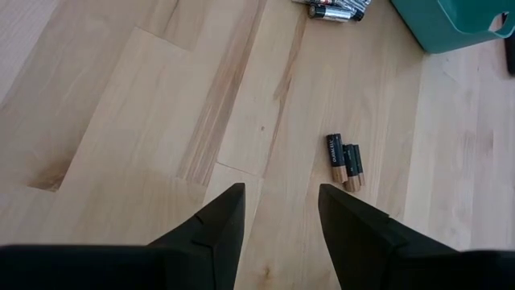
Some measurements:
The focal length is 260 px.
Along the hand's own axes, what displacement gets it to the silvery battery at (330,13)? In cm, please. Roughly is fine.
right by 7, up by 9, forward by 22
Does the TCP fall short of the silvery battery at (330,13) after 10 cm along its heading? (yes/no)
Yes.
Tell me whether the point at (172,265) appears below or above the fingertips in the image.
Below.
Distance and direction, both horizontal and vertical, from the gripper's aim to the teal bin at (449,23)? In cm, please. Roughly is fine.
right by 21, up by 8
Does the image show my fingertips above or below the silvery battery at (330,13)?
Below.
